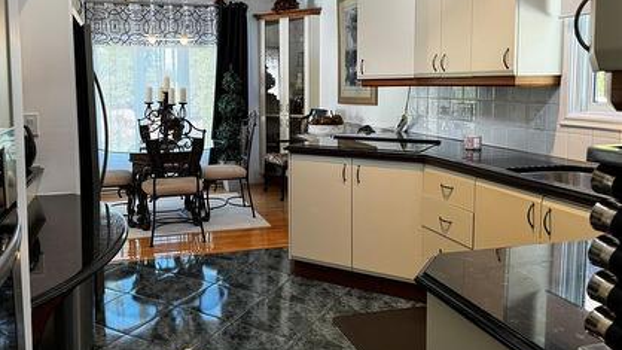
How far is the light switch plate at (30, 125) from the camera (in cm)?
213.9
